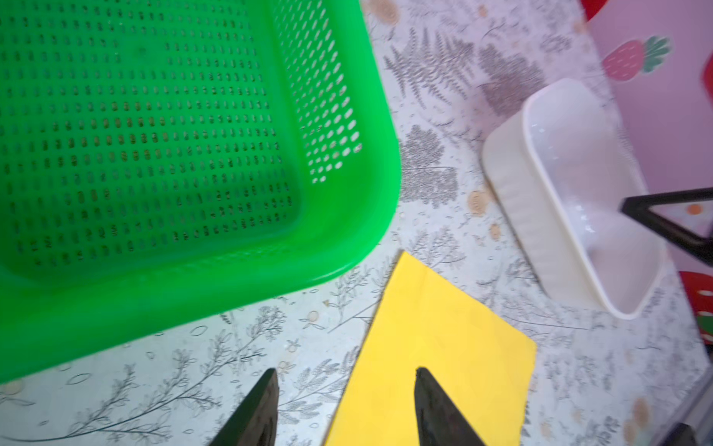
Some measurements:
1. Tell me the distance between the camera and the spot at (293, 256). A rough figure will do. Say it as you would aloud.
One hundred twenty-three millimetres
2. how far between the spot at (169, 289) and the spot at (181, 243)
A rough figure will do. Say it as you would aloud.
Ninety-five millimetres
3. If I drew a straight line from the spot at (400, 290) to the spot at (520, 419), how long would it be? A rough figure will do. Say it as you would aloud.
One hundred ninety-one millimetres
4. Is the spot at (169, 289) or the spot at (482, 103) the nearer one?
The spot at (169, 289)
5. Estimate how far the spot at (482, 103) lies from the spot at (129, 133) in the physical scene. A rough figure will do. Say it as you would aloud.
Three hundred seventy-eight millimetres
